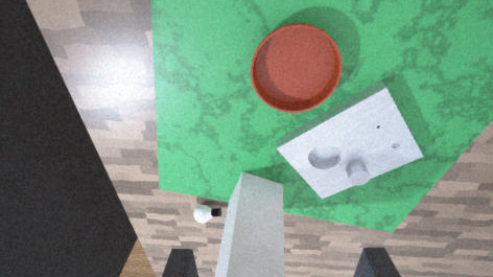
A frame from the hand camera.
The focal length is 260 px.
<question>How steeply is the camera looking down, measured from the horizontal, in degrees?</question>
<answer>54</answer>
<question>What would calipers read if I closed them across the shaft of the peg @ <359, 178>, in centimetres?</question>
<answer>2.5</answer>
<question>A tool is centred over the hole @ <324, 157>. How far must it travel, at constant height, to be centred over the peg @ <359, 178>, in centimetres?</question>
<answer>4.5</answer>
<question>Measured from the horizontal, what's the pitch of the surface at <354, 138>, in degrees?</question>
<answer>0</answer>
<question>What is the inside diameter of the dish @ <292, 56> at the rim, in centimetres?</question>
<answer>8.7</answer>
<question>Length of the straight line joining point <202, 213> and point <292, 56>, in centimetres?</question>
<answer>27.8</answer>
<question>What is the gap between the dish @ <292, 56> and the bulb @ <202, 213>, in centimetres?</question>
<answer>20.9</answer>
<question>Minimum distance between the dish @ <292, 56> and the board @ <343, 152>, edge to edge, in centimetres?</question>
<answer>2.3</answer>
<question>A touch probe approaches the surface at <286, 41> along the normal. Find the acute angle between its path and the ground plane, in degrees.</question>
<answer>90</answer>
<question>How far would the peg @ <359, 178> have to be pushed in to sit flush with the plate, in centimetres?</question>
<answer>1.9</answer>
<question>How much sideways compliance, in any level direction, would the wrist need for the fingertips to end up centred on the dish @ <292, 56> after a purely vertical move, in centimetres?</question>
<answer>2.0</answer>
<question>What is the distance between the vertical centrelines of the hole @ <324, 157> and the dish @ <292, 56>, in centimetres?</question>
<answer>12.0</answer>
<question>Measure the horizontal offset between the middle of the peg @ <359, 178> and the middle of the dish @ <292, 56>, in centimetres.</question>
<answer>15.4</answer>
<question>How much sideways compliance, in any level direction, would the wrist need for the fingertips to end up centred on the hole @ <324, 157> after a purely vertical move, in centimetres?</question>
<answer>12.2</answer>
